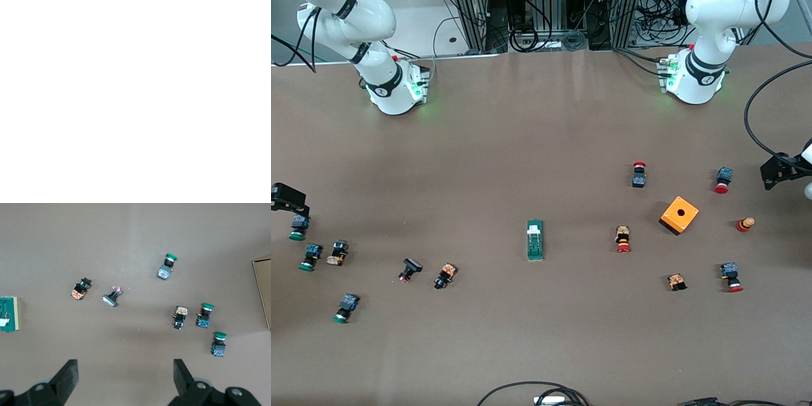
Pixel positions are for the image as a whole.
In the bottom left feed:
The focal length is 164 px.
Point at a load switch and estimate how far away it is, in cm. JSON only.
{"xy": [8, 314], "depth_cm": 54.9}
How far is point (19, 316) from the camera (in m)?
0.59
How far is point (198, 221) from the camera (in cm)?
51.7
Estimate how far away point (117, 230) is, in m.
0.53
